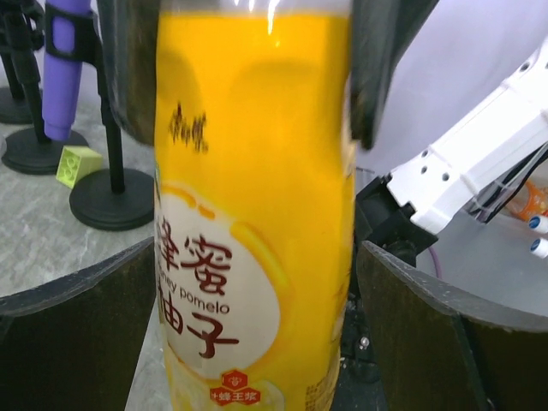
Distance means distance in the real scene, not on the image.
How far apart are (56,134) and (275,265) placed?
1.275 ft

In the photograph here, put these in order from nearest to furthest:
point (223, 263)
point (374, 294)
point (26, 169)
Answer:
point (223, 263)
point (374, 294)
point (26, 169)

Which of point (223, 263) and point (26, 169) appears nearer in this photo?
point (223, 263)

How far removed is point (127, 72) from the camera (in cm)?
6.8

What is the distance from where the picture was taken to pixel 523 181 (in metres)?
0.493

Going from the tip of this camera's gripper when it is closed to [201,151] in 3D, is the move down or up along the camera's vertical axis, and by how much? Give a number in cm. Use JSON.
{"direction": "up", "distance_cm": 2.9}

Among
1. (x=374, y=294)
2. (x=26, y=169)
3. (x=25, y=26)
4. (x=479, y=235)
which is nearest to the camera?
(x=374, y=294)

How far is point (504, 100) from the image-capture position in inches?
10.89

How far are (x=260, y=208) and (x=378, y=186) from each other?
294mm

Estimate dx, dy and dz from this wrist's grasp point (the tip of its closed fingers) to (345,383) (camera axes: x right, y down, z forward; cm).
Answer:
(8.0, 16.0, 18.8)

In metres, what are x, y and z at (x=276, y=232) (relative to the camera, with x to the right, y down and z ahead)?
(0.001, 0.005, 0.074)

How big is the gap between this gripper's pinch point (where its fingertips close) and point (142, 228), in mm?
320

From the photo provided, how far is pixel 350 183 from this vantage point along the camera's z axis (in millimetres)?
83

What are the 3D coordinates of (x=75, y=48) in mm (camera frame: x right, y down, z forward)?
(-184, -149, 310)

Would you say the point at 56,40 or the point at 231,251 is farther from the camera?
the point at 56,40

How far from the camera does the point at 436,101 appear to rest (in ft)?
1.811

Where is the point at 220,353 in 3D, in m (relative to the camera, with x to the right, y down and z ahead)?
(-0.014, 0.038, 0.087)

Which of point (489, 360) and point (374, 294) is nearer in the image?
point (489, 360)

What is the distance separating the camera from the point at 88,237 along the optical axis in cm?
39.6

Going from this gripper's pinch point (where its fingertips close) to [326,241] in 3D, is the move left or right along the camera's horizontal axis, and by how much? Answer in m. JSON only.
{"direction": "right", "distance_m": 0.019}

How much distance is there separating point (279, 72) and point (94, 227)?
40.9 centimetres

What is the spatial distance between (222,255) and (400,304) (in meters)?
0.053

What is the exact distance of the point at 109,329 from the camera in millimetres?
98

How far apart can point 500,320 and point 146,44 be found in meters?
0.089

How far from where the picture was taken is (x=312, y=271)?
0.265ft

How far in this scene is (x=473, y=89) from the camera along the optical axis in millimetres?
534

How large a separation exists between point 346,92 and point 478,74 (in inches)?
22.64
